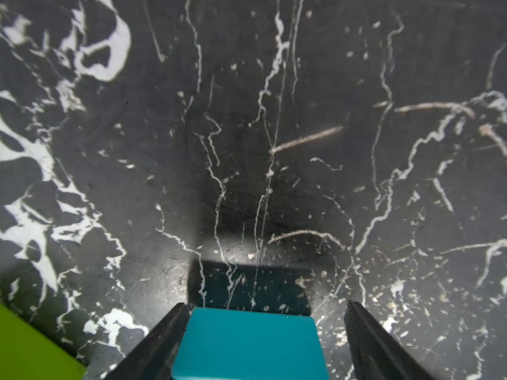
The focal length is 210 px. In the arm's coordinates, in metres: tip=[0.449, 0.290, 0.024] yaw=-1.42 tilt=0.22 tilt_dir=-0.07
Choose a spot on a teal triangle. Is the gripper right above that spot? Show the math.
Teal triangle: pixel (250, 345)
Where the gripper would land: (272, 313)
Error right in the picture ≈ -0.010 m
Error up in the picture ≈ -0.004 m
Picture right, in the arm's axes = (cos(yaw), sin(yaw)) = (cos(-1.42), sin(-1.42)) = (0.150, -0.989)
Picture up, in the arm's axes = (-sin(yaw), cos(yaw)) = (0.989, 0.150)
Move = error right * picture right + error up * picture up = -0.010 * (0.150, -0.989) + (-0.004) * (0.989, 0.150) = (-0.005, 0.009) m
Goal = tip + move = (0.449, 0.290) + (-0.005, 0.009) = (0.444, 0.299) m
Length of the move = sqrt((-0.005)^2 + 0.009^2) = 0.010 m
Lined up (within 0.02 m)? 0.010 < 0.02, so yes
